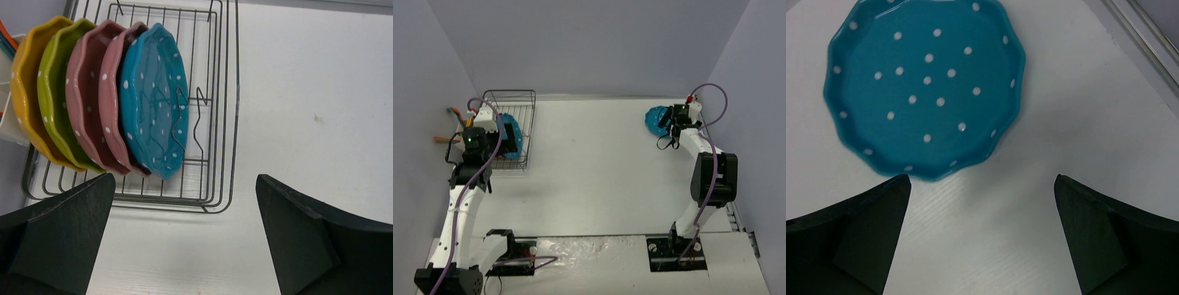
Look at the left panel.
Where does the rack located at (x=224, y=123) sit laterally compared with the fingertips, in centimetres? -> Right by 5.6 centimetres.
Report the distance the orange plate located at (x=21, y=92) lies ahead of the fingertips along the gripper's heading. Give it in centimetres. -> 10.8 centimetres.
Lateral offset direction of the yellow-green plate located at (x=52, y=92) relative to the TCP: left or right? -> Left.
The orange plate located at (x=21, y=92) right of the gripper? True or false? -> False.
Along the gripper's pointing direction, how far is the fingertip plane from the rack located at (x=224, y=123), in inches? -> 8.4 inches.
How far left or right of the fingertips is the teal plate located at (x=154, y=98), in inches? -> Left by 1.8 inches.
